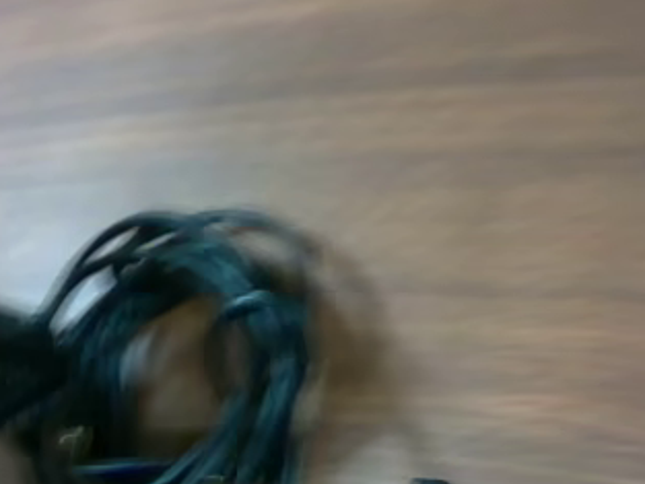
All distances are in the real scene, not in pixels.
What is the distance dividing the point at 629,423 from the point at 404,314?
8.7 centimetres

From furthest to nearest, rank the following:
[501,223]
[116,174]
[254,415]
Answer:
1. [116,174]
2. [501,223]
3. [254,415]

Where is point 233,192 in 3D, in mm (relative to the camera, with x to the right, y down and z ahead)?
(-41, -23, 313)

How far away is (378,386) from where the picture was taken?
0.816 feet

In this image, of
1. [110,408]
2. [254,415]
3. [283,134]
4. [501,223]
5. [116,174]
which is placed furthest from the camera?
[116,174]

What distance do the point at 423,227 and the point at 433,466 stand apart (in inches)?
3.70

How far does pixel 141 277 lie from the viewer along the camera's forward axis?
28.8cm

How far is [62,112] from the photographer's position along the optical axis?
1.249 feet

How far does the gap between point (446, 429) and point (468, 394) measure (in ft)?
0.049

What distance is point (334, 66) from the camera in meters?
0.325

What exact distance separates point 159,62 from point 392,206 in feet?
0.562

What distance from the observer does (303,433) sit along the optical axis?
25.1 cm

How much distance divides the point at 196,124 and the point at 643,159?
20.7 cm

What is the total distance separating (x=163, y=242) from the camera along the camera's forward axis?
0.956 ft

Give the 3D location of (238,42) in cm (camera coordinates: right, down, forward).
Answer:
(-4.4, -10.5, 35.7)

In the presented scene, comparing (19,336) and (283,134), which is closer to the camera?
(19,336)

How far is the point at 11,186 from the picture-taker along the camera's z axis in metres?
0.369

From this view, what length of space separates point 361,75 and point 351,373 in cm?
14.4

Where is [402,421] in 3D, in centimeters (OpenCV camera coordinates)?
(2.9, 6.5, 24.0)

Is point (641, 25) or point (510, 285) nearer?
point (510, 285)

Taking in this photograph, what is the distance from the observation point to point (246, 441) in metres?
0.237

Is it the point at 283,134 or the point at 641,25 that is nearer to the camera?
the point at 641,25

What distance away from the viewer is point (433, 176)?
28.0cm
